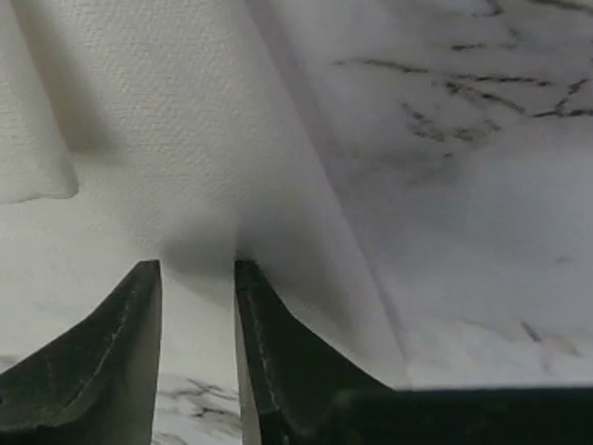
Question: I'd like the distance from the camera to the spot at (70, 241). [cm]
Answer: Its depth is about 15.6 cm.

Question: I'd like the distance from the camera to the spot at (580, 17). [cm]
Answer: Its depth is about 9.0 cm.

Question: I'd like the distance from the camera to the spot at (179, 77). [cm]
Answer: Its depth is about 11.0 cm.

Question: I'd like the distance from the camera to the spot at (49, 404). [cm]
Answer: Its depth is about 7.1 cm.

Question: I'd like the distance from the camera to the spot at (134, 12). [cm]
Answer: Its depth is about 10.3 cm.

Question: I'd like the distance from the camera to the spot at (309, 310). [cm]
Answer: Its depth is about 15.0 cm.

